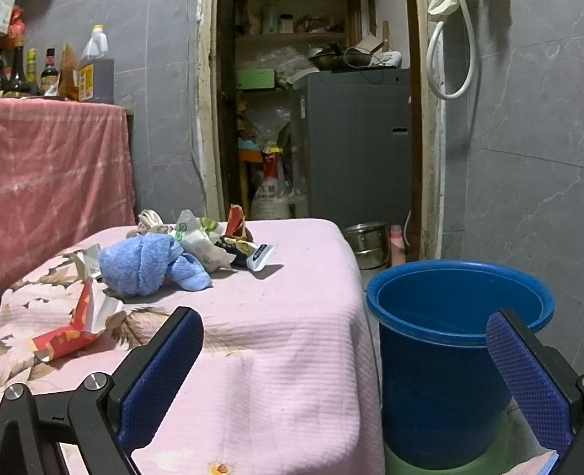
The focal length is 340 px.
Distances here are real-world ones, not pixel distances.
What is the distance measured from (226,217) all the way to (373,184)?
0.668 meters

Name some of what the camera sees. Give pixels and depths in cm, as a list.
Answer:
- blue bucket (455, 339): 31.4 cm

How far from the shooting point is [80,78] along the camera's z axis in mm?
727

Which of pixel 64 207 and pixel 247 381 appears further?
pixel 64 207

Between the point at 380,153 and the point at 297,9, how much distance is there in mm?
1384

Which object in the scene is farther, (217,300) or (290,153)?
(290,153)

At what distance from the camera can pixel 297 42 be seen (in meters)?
2.002

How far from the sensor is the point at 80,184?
1.978ft

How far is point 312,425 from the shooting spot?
22.3 cm

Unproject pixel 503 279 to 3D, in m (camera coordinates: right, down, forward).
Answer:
(0.338, 0.075, 0.471)

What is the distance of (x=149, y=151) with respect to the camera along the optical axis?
940 millimetres

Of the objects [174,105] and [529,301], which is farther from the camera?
[174,105]

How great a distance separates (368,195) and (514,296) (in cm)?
102.1

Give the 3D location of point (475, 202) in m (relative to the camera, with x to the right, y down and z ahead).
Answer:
(0.597, -0.107, 0.991)

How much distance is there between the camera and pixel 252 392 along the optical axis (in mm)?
234

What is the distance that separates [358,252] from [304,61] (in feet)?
4.484

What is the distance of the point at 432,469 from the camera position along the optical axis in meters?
0.410

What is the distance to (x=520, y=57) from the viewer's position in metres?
0.642
